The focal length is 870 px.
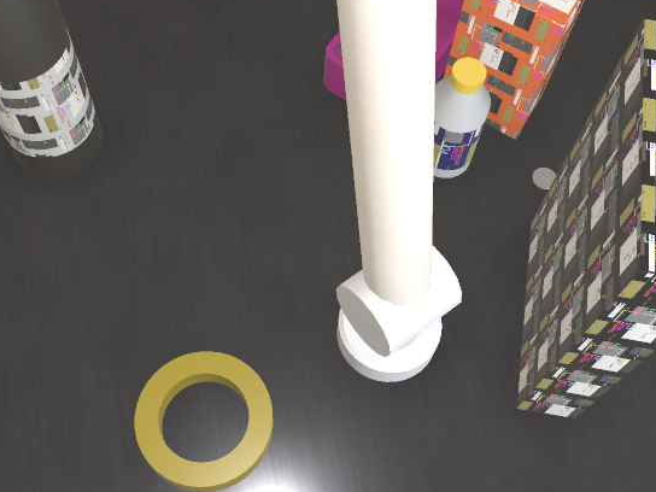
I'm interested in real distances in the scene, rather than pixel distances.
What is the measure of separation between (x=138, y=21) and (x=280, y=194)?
264mm

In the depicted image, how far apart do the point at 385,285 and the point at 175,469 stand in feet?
0.768

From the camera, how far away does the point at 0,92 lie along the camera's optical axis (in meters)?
0.718

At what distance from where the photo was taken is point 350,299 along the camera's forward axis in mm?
689

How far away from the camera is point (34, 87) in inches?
28.27

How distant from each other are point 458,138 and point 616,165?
0.232m

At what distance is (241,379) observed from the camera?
2.429 ft

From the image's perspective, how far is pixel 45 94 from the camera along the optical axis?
2.402 feet

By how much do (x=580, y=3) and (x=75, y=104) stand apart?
0.453 m

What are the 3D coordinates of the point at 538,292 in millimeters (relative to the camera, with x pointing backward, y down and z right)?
(-757, 41, 183)

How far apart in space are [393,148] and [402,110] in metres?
0.032

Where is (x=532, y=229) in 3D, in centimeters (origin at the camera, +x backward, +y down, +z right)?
(-83.3, -1.5, 19.6)

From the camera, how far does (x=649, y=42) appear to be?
0.570 m

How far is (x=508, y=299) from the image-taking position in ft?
2.657

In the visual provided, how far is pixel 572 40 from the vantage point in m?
0.947

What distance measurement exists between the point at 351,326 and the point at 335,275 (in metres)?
0.073

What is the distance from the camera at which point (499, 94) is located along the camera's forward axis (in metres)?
0.846

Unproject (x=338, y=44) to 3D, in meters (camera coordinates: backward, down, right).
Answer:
(-0.874, -0.203, 0.010)
